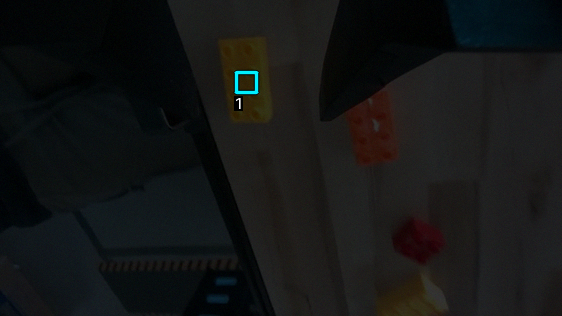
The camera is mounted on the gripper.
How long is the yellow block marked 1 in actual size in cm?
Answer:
I'd say 6.3 cm.
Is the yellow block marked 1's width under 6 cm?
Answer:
Yes.
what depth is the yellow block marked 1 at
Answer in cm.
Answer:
I'd estimate 21.7 cm.
